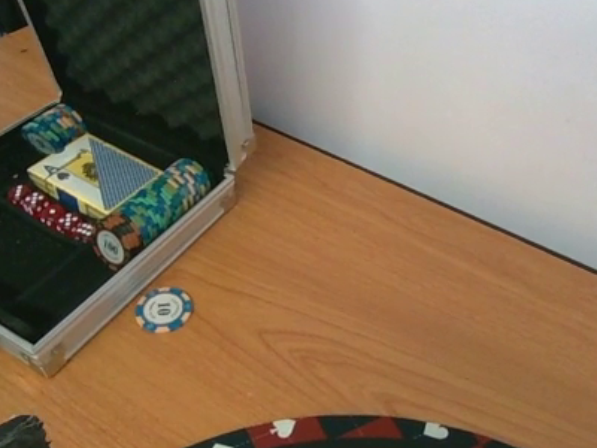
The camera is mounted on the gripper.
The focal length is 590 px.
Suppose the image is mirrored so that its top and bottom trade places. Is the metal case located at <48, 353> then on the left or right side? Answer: Left
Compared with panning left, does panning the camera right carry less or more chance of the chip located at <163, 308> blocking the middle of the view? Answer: Less
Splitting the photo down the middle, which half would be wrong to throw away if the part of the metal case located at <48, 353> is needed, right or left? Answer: Left
